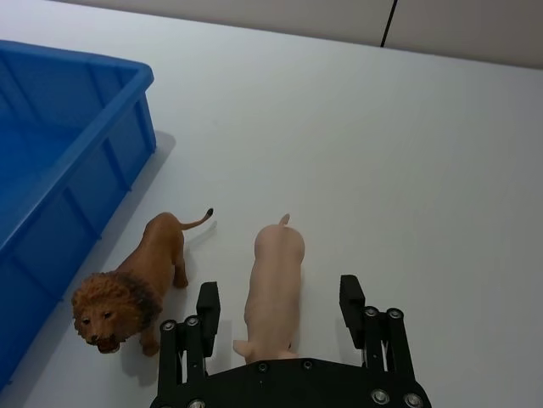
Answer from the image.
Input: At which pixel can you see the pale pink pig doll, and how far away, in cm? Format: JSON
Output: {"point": [279, 250], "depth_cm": 18.6}
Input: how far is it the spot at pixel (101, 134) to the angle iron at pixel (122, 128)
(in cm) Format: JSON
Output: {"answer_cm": null}
